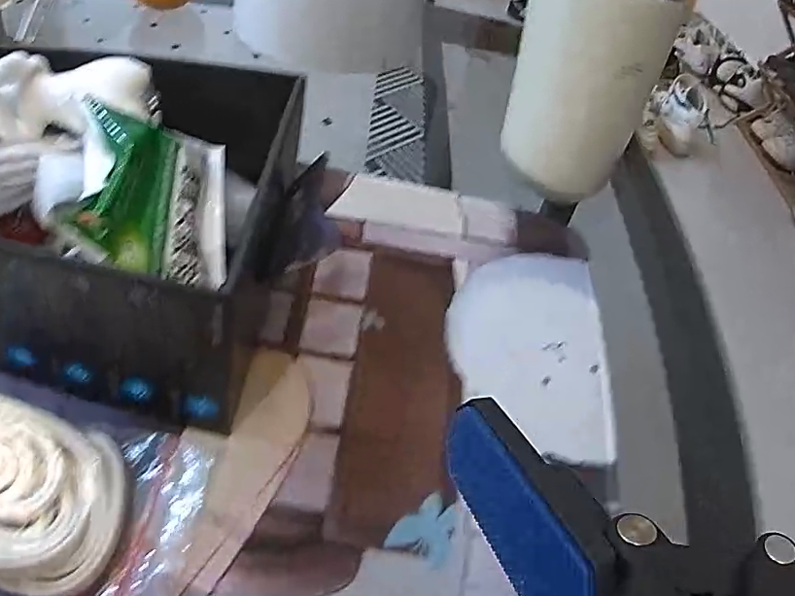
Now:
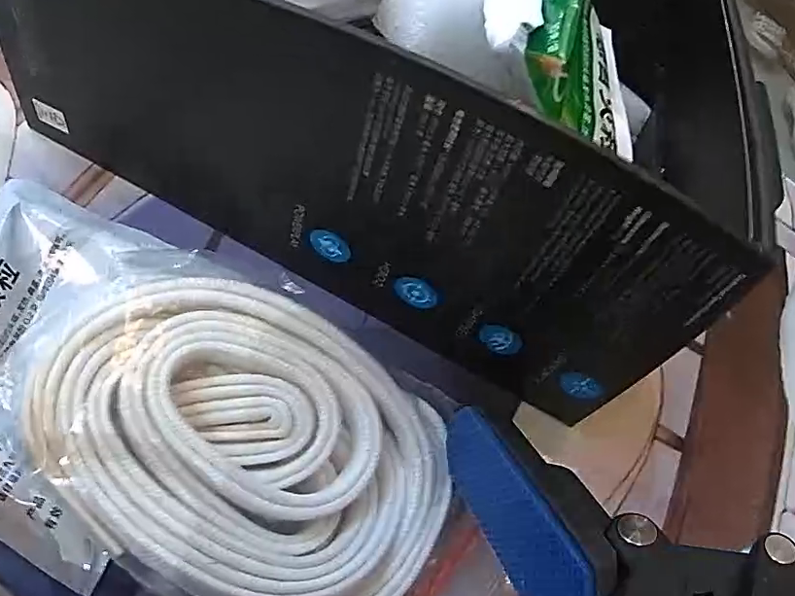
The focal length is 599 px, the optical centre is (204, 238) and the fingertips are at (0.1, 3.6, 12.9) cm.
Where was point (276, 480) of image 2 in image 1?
[4, 499]
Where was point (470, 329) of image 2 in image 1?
[117, 387]
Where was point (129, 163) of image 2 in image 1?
out of view
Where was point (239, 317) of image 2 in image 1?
out of view
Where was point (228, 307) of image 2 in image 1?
out of view
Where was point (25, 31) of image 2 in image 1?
out of view
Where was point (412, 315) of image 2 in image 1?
[82, 386]
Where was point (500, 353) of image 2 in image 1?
[140, 399]
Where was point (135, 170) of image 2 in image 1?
out of view
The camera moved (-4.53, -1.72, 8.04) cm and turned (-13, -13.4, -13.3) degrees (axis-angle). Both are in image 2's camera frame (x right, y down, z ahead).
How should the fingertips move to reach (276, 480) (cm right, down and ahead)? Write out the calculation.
Match in image 1: (4, 499)
Lens distortion: too large to triangulate
Depth by eye ≈ 10.3 cm
Right of the camera ≈ 1.3 cm
Down from the camera ≈ 4.4 cm
From the fingertips = (right, down, depth) − fingertips = (1.3, 4.4, 10.3) − (0.1, 3.6, 12.9) = (1.2, 0.8, -2.6) cm
Would the fingertips close on that exact spot? maybe
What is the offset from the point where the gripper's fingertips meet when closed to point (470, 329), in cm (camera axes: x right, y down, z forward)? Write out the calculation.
Match in image 1: (117, 387)
Lens distortion: too large to triangulate
Depth by eye ≈ 11.7 cm
Right of the camera ≈ 5.6 cm
Down from the camera ≈ 1.9 cm
From the fingertips = (right, down, depth) − fingertips = (5.6, 1.9, 11.7) − (0.1, 3.6, 12.9) = (5.5, -1.7, -1.2) cm
Would the fingertips close on that exact spot? no
